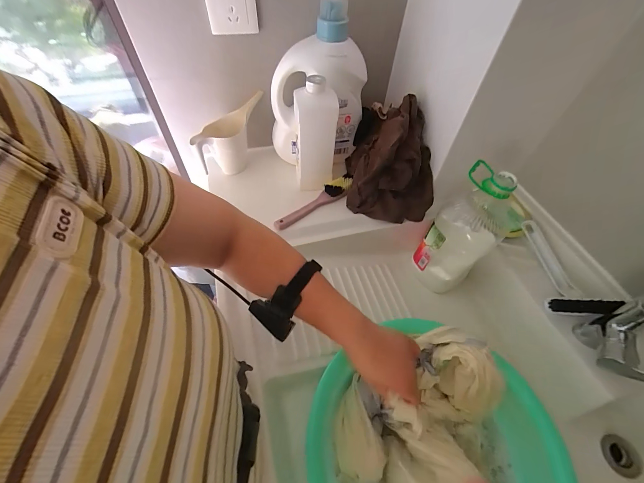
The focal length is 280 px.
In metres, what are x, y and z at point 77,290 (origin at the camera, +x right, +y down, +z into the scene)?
(-0.141, 0.028, 0.163)

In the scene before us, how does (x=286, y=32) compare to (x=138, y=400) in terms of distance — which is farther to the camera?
(x=286, y=32)

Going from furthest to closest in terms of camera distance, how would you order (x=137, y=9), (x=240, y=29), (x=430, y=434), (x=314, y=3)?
(x=137, y=9), (x=240, y=29), (x=314, y=3), (x=430, y=434)

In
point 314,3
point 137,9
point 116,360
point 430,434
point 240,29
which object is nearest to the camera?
point 116,360

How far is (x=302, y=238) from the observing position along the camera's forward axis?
595 mm

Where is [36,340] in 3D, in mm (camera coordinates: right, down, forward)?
(-142, 50, 142)

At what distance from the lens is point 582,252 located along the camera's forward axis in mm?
545

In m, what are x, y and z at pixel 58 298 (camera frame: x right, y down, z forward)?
(-0.144, 0.031, 0.154)

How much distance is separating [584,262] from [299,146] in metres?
0.60

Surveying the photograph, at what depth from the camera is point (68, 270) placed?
6.38 inches

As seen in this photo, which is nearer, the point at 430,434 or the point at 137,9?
the point at 430,434

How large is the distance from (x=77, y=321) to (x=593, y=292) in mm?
744

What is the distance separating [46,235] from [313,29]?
1.813 ft

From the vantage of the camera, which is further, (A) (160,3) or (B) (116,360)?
(A) (160,3)

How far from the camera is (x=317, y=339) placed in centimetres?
49.0

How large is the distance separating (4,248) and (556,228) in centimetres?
75.5

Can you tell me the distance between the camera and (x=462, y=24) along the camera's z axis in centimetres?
59.2

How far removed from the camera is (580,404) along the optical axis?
47.1 centimetres

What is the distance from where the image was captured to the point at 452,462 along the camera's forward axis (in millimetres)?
351

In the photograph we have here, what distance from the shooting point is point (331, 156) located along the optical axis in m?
0.60

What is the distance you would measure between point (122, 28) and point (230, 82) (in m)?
0.21

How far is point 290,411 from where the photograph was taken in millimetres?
501

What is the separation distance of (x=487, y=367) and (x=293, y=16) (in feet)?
2.20
